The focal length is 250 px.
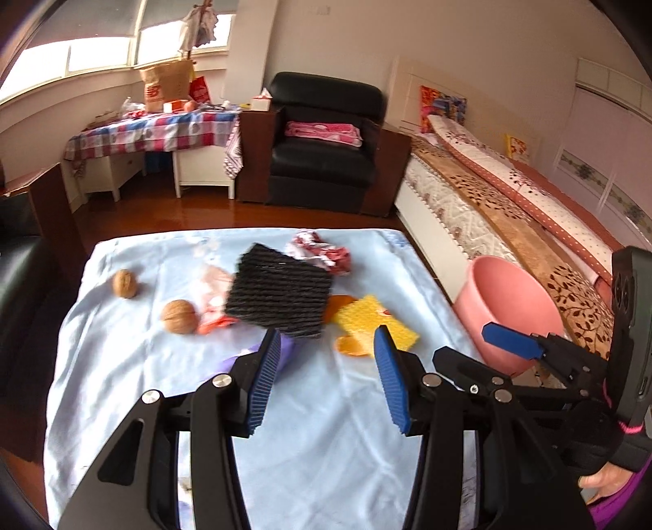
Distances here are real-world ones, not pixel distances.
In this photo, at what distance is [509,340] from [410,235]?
132.2 cm

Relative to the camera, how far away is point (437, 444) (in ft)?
0.161

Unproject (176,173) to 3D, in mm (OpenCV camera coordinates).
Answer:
(-898, -570, 1222)

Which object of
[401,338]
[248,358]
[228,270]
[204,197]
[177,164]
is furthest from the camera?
[204,197]

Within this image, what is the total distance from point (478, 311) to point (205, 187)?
1.655 m

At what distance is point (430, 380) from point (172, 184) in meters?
1.885

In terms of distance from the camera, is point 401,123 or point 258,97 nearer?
point 258,97

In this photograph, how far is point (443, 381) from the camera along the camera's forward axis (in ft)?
0.242

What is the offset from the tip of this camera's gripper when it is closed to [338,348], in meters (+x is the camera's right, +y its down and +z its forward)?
(0.011, 0.043, 0.105)

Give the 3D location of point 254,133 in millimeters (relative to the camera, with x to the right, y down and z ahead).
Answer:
(-364, -675, 1090)

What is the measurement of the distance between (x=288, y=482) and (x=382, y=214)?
148.0 centimetres

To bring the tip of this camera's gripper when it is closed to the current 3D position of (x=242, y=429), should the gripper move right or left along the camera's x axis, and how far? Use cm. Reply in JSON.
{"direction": "left", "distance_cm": 2.6}

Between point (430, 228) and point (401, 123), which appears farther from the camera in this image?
point (401, 123)

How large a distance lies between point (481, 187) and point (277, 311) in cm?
102.1

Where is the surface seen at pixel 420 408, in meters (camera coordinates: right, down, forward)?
(0.030, 0.045, 0.068)

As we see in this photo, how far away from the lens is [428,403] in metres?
0.069

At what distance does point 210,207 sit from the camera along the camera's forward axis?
1304mm

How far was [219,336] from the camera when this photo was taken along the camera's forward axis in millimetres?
237

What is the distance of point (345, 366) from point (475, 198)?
0.846m

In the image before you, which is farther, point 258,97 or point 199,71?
point 199,71

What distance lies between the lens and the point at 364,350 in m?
0.240

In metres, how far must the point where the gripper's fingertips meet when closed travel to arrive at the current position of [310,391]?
0.117

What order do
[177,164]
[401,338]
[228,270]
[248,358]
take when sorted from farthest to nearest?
1. [177,164]
2. [228,270]
3. [401,338]
4. [248,358]

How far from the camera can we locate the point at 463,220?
0.862 m

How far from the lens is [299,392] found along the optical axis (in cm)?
21.2

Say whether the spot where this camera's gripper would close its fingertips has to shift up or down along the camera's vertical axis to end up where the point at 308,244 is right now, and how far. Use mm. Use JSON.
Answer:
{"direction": "up", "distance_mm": 66}

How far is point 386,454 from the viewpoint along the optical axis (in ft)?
0.572
